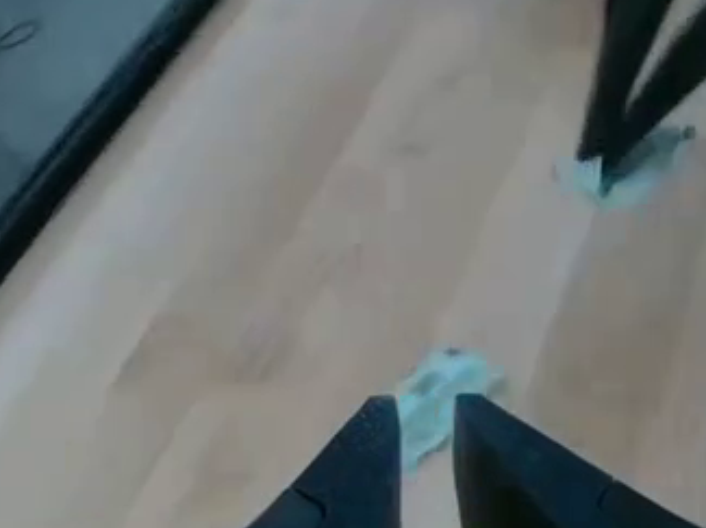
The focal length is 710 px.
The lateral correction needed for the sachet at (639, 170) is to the right.
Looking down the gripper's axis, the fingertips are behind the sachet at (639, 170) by 11.4 centimeters.
